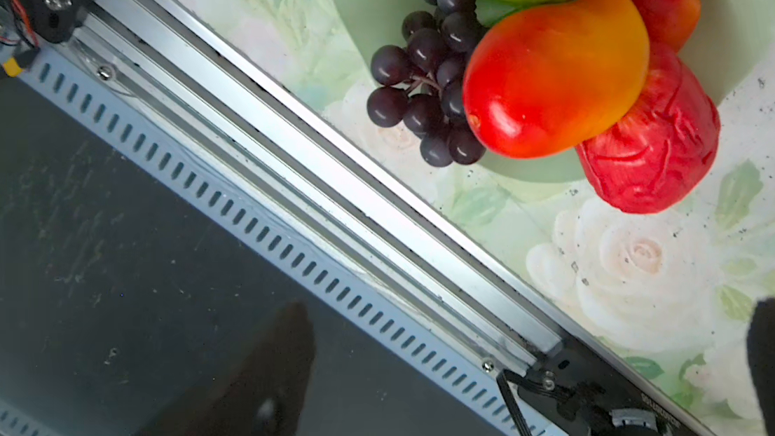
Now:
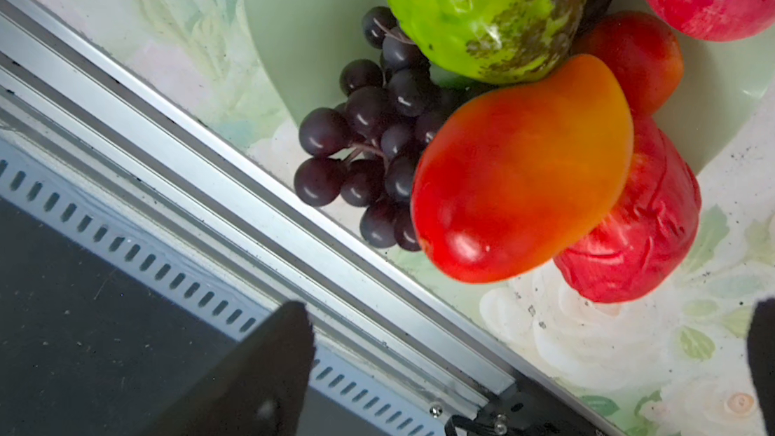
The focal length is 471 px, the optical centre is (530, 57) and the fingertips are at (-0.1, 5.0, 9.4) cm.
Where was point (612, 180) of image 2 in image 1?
[630, 76]
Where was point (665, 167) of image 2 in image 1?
[680, 82]
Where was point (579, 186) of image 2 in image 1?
[600, 74]
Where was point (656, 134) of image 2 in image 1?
[674, 58]
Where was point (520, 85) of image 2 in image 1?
[549, 4]
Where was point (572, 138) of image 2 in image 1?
[593, 37]
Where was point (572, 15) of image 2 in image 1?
out of view
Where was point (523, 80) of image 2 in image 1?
out of view
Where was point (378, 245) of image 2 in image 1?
[436, 166]
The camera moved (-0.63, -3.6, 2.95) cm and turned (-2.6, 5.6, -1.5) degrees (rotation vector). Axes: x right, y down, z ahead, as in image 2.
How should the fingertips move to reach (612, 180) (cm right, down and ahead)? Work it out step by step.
Match in image 1: (630, 76)
Lens distortion: small
With the camera's turn undone = (630, 76) rotated by (2.6, -5.6, 1.5) degrees = (582, 56)
Parallax in y = 56 − 180 = -124 px
Pixels from centre = 56 − 57 = -1 px
Depth = (focal length × move down − pixels from centre × move ahead) ÷ parallax = (471 × (-3.6) − (-1) × 2.95) ÷ (-124) = (-1695.6 − (-2.95)) ÷ (-124) = -1692.65 ÷ (-124) = 13.7 cm
Right of the camera ≈ 2.4 cm
Down from the camera ≈ 3.3 cm
From the fingertips = (right, down, depth) − fingertips = (2.4, 3.3, 13.7) − (-0.1, 5.0, 9.4) = (2.5, -1.7, 4.3) cm
Between the fingers? no
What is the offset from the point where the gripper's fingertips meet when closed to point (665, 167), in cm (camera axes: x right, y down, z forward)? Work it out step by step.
Match in image 1: (680, 82)
Lens distortion: small
With the camera's turn undone = (680, 82) rotated by (2.6, -5.6, 1.5) degrees = (630, 63)
Parallax in y = 63 − 167 = -104 px
Pixels from centre = 63 − 57 = 6 px
Depth = (focal length × move down − pixels from centre × move ahead) ÷ parallax = (471 × (-3.6) − 6 × 2.95) ÷ (-104) = (-1695.6 − 17.7) ÷ (-104) = -1713.3 ÷ (-104) = 16.5 cm
Right of the camera ≈ 4.7 cm
Down from the camera ≈ 3.6 cm
From the fingertips = (right, down, depth) − fingertips = (4.7, 3.6, 16.5) − (-0.1, 5.0, 9.4) = (4.8, -1.4, 7.1) cm
Between the fingers? no
